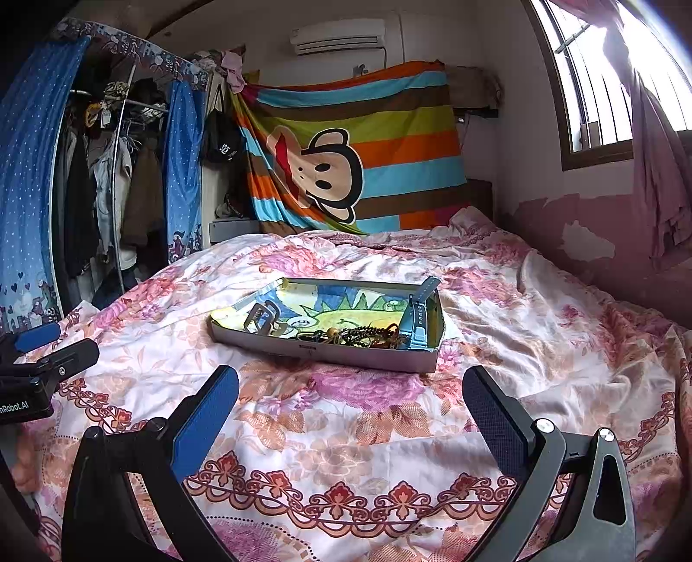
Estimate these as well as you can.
From where this photo was taken, how far away is the light blue watch strap near (418,314) (meters)? About 0.34 metres.
I'd like the distance from the camera to pixel (350,121). I need it in meters. 1.53 metres or so.
Pick the farther one: the metal buckle near (262,317) or pixel (308,91). That would be pixel (308,91).
